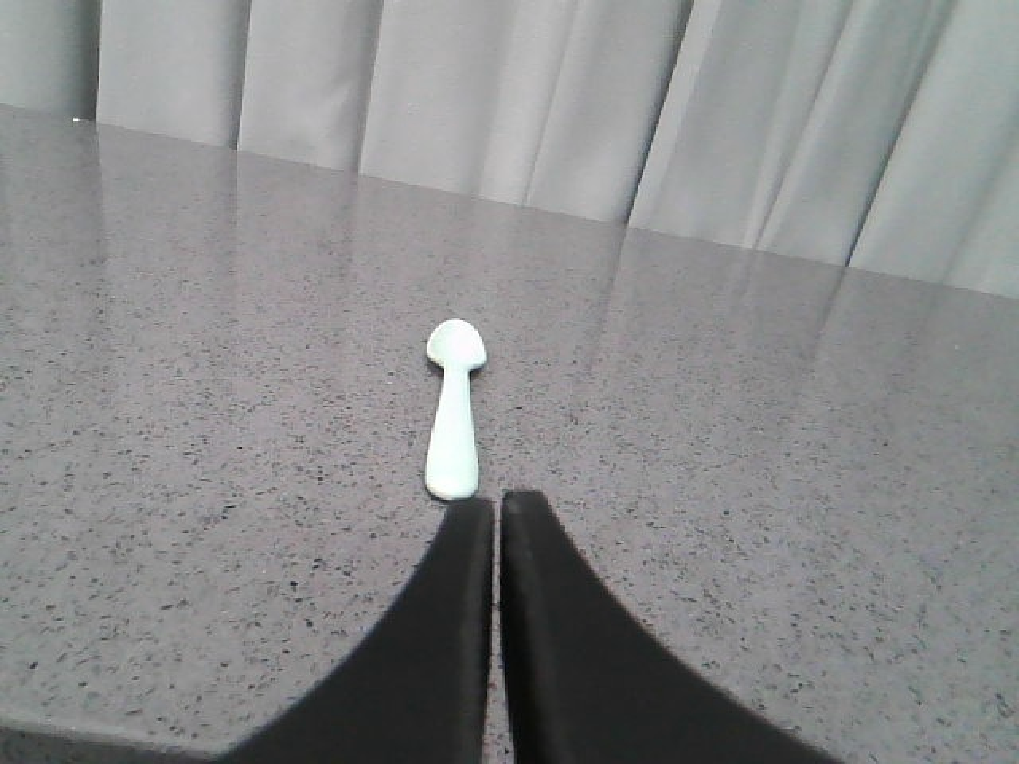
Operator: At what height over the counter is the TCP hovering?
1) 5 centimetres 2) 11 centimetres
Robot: 2)
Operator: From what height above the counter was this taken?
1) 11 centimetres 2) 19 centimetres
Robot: 2)
